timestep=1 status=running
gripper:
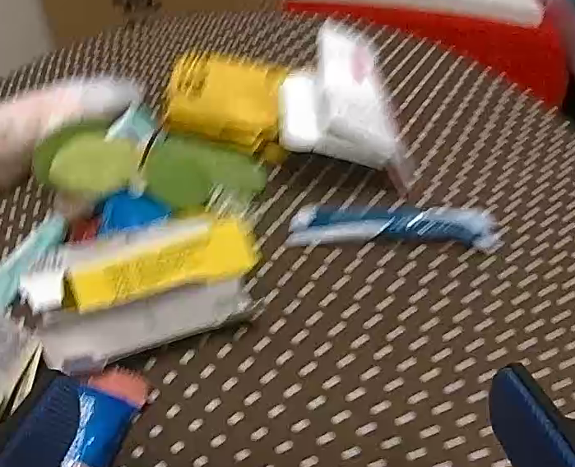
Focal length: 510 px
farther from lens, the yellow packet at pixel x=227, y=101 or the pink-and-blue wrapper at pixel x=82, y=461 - The yellow packet.
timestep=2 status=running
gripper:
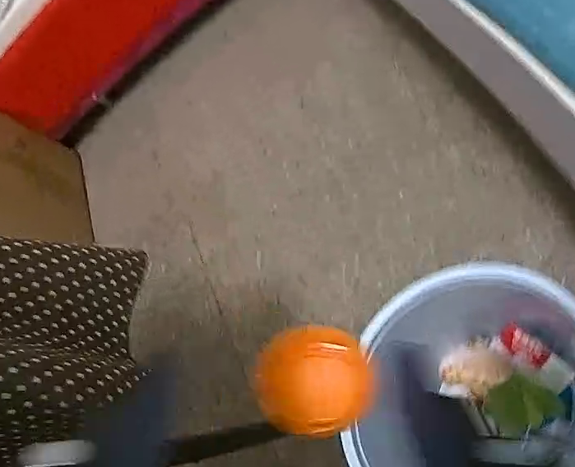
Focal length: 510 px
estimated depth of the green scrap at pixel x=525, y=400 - 53 cm.
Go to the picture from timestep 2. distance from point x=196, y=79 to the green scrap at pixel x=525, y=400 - 95 cm.
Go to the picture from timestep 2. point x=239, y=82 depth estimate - 105 cm.
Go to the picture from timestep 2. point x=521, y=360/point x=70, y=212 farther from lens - Point x=70, y=212.
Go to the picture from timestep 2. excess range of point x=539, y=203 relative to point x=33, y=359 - 36 cm.
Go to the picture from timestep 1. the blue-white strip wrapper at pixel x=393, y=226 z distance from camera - 25 cm.
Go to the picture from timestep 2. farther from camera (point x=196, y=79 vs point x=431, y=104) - Point x=196, y=79.
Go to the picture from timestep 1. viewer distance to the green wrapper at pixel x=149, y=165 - 26 cm.
